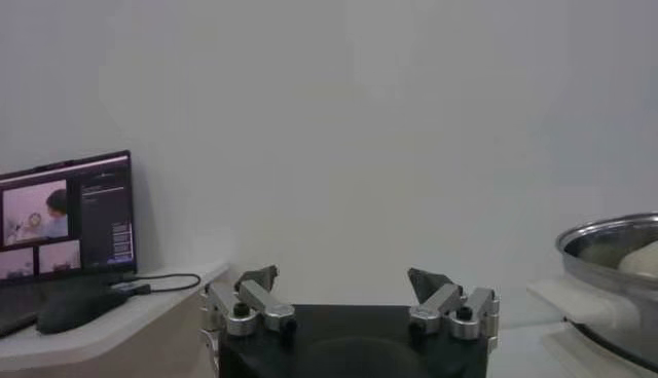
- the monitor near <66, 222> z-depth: 69.2 centimeters.
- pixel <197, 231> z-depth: 69.2 centimeters.
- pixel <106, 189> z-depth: 68.3 centimeters.
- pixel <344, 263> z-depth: 65.5 centimeters.
